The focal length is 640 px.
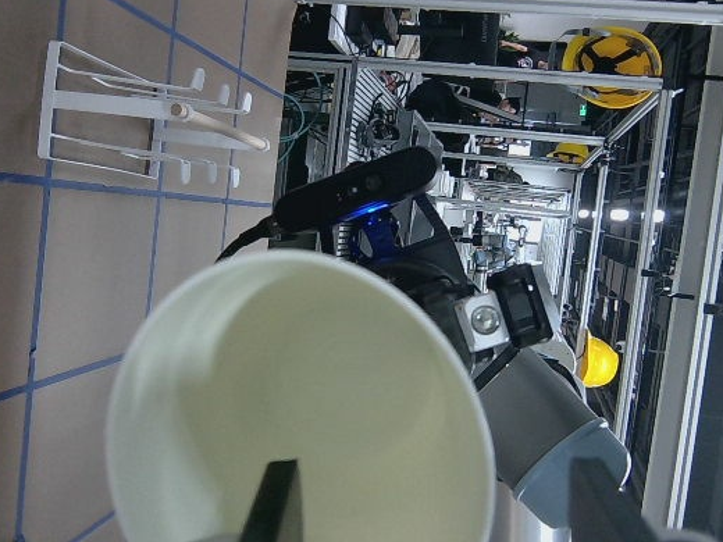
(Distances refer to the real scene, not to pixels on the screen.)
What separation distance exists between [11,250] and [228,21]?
0.596 m

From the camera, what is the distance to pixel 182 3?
973mm

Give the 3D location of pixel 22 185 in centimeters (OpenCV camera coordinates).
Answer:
(-37.2, -9.4, 71.9)

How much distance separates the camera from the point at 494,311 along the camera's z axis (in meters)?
0.220

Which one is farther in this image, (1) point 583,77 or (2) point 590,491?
(1) point 583,77

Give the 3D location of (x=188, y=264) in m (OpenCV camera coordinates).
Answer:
(-0.295, -0.011, 1.110)

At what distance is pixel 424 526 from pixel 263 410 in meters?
0.060

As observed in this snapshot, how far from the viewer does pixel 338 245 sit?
32.1 cm

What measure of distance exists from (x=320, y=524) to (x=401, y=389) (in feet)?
0.152

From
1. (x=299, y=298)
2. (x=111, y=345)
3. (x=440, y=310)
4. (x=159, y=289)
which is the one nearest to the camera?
(x=299, y=298)

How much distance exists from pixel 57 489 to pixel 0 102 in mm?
492

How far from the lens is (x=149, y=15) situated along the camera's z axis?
896mm

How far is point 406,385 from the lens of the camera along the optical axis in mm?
199

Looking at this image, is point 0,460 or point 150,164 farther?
point 150,164

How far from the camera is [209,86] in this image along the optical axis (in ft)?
3.559

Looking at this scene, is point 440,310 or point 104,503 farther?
point 104,503

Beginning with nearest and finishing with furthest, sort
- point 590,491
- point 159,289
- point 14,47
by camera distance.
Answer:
point 590,491 → point 14,47 → point 159,289

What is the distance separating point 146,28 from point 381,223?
0.731m

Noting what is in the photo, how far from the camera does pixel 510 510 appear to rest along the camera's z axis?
50.8 centimetres

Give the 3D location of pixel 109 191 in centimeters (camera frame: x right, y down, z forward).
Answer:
(-33.5, -10.7, 86.7)

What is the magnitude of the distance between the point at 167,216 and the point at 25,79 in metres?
0.349

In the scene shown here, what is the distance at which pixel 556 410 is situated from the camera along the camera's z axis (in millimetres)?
393

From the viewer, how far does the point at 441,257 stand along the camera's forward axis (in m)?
0.303
